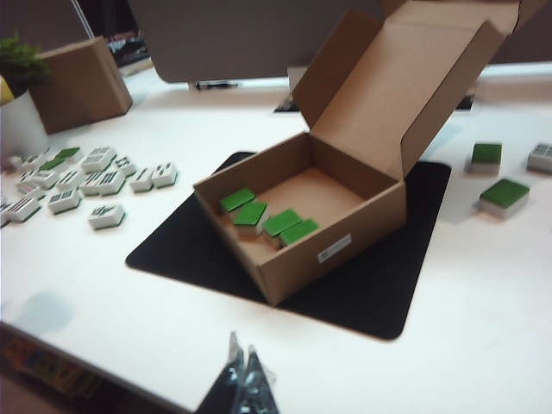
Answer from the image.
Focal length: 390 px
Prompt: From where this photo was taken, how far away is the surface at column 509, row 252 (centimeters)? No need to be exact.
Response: Approx. 40 cm

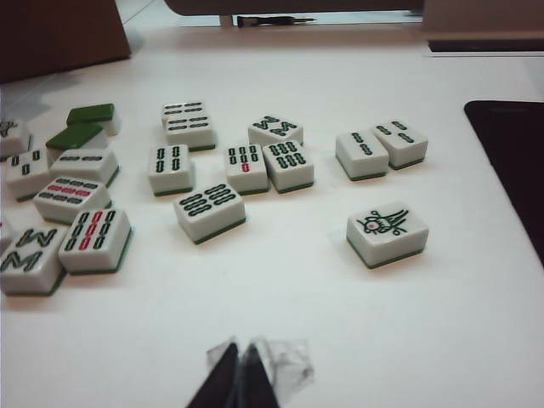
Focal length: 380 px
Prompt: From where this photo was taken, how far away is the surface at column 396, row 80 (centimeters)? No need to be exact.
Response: Approx. 48 cm

